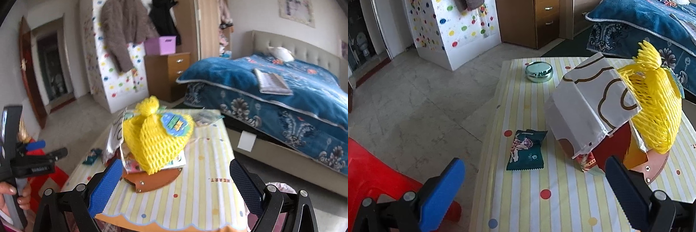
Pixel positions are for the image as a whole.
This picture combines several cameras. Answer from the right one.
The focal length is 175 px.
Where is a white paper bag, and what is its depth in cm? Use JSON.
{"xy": [586, 107], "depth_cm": 22.9}
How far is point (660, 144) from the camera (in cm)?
20.5
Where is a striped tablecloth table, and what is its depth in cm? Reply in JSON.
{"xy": [549, 218], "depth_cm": 19.8}
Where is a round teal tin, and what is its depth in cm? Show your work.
Pixel: (538, 72)
Edges: (524, 72), (553, 72)
Size in pixels = 553 − 524 = 29 px
Real size ≈ 6.9 cm
Distance = focal length × real size / size in pixels = 175 × 6.9 / 29 = 41.6 cm
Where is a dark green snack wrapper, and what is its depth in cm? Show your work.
Pixel: (526, 150)
Edges: (511, 149), (540, 151)
Size in pixels = √((540 − 511)² + (151 − 149)²) = 29 px
Real size ≈ 4.5 cm
Distance = focal length × real size / size in pixels = 175 × 4.5 / 29 = 27.2 cm
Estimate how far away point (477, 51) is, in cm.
146.0
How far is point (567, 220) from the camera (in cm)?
19.4
